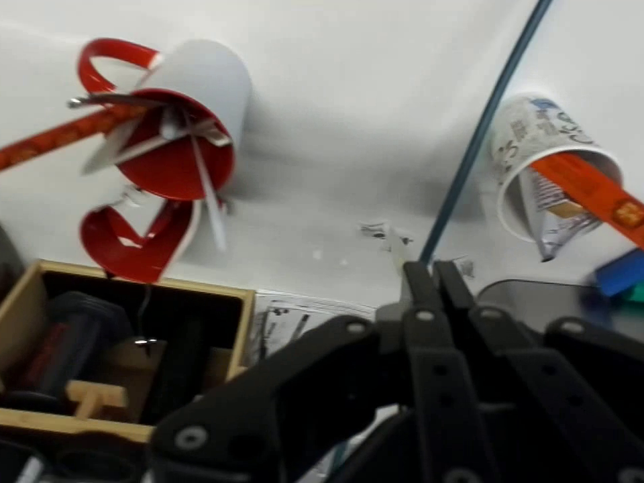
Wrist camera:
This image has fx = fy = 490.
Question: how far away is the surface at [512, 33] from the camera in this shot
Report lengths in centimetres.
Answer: approx. 38.1 centimetres

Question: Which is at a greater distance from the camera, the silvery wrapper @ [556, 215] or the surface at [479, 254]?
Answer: the surface at [479, 254]

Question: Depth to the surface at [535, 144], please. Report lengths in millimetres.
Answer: approx. 342 millimetres

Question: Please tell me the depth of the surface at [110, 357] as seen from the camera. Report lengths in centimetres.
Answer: approx. 60.2 centimetres

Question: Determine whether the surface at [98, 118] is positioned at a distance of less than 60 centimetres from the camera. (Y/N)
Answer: Y

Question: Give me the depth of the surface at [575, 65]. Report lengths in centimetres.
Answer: approx. 39.6 centimetres

